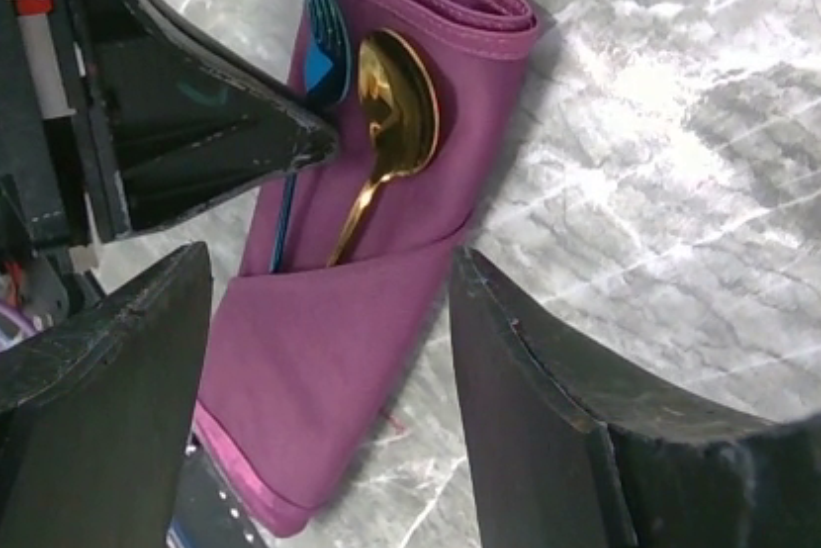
Say whether the arm needs to shift left or right to align with the purple napkin at pixel <309, 351>.
Left.
Tell me how far the end effector's fingertips are from the gold spoon at pixel <392, 80>. (Unit: metres)
Approximately 0.100 meters.
By how much should the gripper move forward to bring its tips level with the fork at pixel <327, 60> (metres)?
Approximately 0.112 meters.
Along the direction of approach, how far does the purple napkin at pixel <309, 351> lie ahead of the tips (metres)?
Approximately 0.054 meters.
